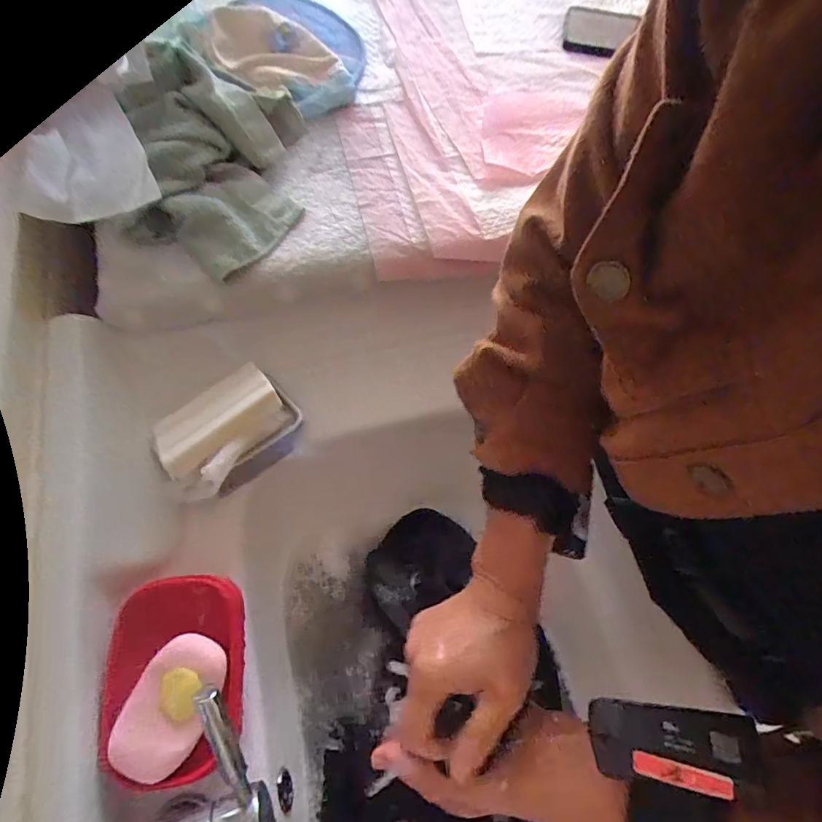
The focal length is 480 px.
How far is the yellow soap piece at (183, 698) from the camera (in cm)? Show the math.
Edges: (181, 666), (181, 723)
Actual size ≈ 3.8 cm
Size in pixels = 723 - 666 = 57 px
Depth = focal length * actual size / size in pixels = 480 * 3.8 / 57 = 32.0 cm
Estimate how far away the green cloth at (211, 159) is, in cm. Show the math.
Edges: (205, 61), (205, 272)
Actual size ≈ 19.6 cm
Size in pixels = 272 - 61 = 211 px
Depth = focal length * actual size / size in pixels = 480 * 19.6 / 211 = 44.6 cm
